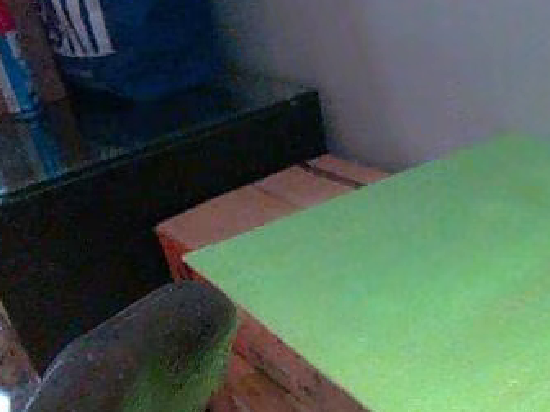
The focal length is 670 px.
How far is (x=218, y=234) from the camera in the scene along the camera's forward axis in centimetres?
86.0

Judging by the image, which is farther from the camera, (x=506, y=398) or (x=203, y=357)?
(x=506, y=398)

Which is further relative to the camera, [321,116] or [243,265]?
[321,116]

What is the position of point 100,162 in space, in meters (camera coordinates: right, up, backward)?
(-0.223, 0.053, -0.909)

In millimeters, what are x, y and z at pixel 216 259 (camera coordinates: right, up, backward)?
(-51, -49, -604)

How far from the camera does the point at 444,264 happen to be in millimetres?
532

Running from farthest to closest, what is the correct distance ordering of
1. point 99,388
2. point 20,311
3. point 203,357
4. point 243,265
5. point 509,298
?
point 20,311, point 243,265, point 509,298, point 203,357, point 99,388

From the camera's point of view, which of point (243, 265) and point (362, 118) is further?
point (362, 118)

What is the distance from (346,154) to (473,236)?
1.633 feet

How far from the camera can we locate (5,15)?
44.61 inches

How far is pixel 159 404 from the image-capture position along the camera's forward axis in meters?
0.079

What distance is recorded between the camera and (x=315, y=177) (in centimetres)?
97.2

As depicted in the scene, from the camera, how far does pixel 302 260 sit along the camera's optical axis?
577 millimetres

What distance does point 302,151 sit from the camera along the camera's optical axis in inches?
41.91

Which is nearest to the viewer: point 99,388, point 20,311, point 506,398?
point 99,388

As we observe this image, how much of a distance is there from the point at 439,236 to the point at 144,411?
52.7 centimetres

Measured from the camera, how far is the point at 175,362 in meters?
0.085

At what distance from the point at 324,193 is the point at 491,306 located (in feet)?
1.526

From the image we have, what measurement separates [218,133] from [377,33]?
0.858ft

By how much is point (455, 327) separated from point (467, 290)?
0.051 metres

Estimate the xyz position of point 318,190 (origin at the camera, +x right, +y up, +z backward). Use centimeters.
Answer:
(6.0, 1.9, -92.9)

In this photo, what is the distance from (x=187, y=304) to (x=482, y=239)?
501 millimetres

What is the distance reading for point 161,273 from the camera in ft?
3.242
